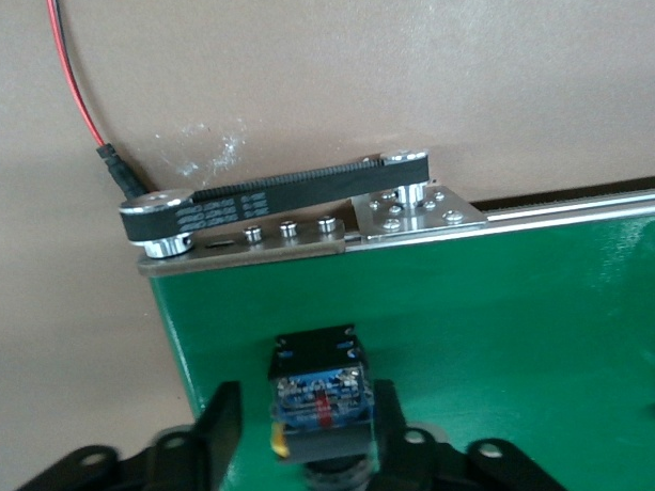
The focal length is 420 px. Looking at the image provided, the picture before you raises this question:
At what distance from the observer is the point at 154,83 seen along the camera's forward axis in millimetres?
197

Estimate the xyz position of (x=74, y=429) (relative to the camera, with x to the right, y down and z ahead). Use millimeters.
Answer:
(-164, 119, 267)

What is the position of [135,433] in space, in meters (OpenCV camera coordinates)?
(-0.126, 0.123, 0.270)

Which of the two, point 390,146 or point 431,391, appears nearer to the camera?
point 431,391

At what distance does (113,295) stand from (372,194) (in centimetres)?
15.8

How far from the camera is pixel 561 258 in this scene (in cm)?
15.7

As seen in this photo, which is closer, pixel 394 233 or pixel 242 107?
pixel 394 233

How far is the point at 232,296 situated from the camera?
16.1 cm

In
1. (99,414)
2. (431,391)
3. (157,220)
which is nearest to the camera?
(157,220)

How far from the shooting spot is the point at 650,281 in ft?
0.526

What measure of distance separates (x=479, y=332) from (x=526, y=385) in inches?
1.41

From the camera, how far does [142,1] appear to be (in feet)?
0.607

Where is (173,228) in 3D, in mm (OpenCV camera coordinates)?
(-57, -6, 155)

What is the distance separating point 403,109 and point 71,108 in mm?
161

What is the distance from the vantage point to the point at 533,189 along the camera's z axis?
220 mm

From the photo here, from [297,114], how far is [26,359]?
217 millimetres

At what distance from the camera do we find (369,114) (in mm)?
204

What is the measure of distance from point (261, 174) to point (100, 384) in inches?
6.61

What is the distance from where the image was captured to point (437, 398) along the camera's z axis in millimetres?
178

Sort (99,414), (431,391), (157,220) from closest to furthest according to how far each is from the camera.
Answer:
(157,220) < (431,391) < (99,414)

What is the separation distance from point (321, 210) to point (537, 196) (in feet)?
0.387

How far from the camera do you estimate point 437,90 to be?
20.1 centimetres
